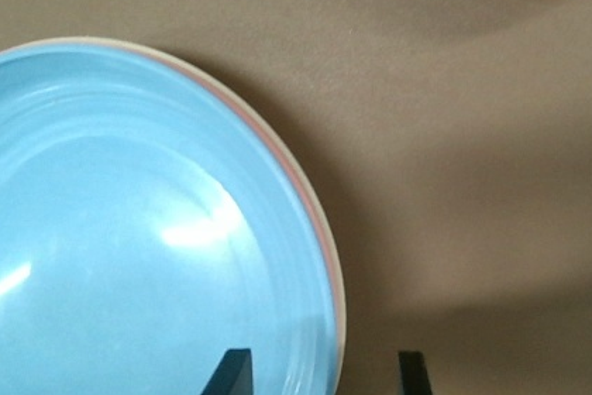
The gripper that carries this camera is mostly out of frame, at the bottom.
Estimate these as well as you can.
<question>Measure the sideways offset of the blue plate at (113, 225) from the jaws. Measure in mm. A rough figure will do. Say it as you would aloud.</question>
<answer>Eighty-seven millimetres left.</answer>
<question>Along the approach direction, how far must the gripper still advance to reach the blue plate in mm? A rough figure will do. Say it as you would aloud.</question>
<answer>Fifty-five millimetres.</answer>
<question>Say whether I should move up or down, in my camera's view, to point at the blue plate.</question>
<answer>Up.</answer>
